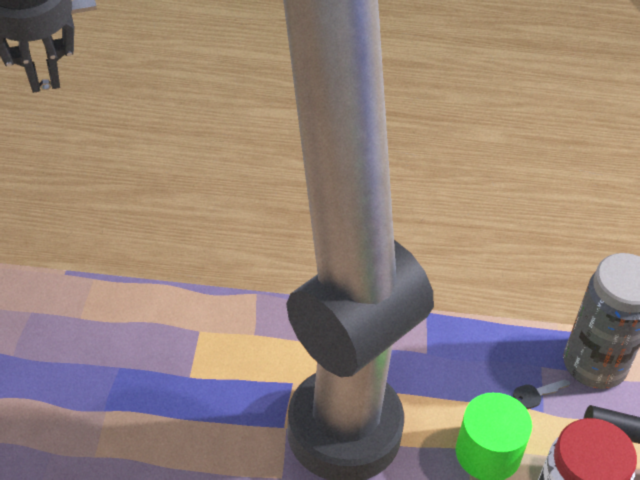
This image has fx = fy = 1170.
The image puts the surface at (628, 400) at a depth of 105.4 cm.
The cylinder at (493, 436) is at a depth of 96.5 cm.
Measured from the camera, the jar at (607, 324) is 98.8 cm away.
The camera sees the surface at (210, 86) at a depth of 222.0 cm.
